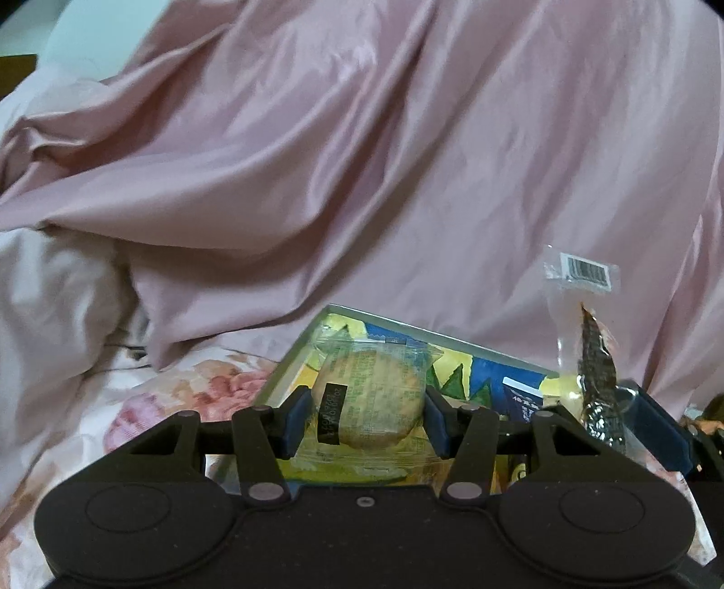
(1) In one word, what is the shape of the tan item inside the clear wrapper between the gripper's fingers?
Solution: Round
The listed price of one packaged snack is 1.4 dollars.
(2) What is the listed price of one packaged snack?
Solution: The listed price of one packaged snack is 1.4 dollars.
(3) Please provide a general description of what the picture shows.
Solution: A black gripper is positioned before a box holding packaged items, with draped pink satin fabric behind it and floral fabric beneath.
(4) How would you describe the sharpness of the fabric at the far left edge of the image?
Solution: Slightly blurred
(5) What's the distance from my viewpoint to the spot at pixel column 624, row 143? Report lengths in centimeters. A rough figure will do. Answer in a sentence.
Solution: From where the picture was taken, the spot at pixel column 624, row 143 is about 28 centimetres away.
